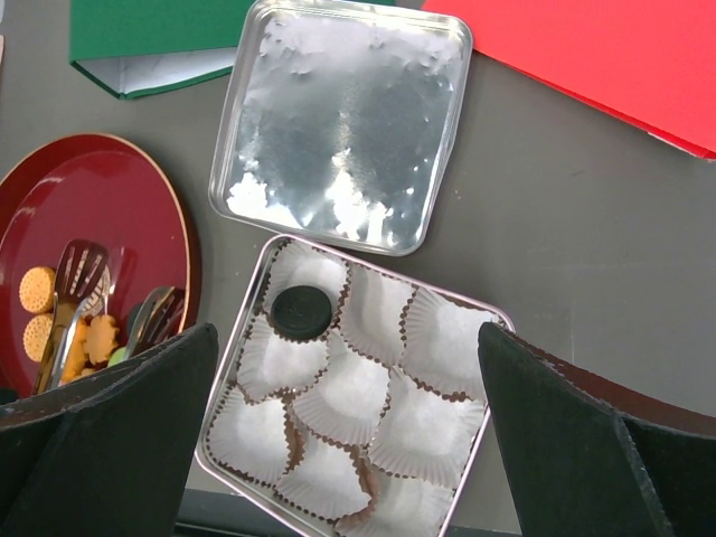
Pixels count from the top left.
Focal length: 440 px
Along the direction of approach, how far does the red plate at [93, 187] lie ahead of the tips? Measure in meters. 0.278 m
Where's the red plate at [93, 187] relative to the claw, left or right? left
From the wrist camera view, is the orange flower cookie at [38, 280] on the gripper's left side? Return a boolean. true
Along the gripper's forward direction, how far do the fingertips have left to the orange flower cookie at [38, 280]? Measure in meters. 0.200 m
